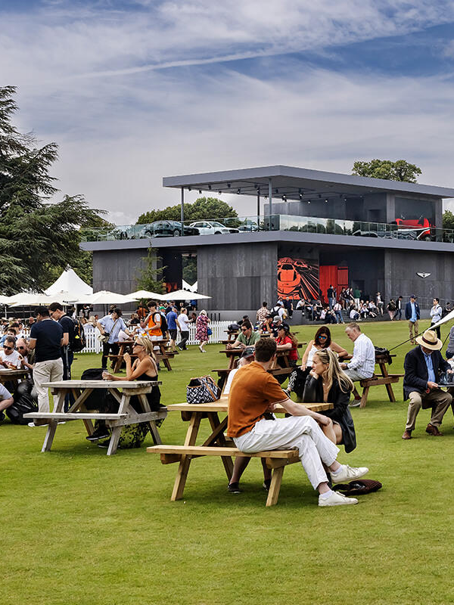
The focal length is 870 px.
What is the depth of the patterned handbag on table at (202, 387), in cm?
843.8
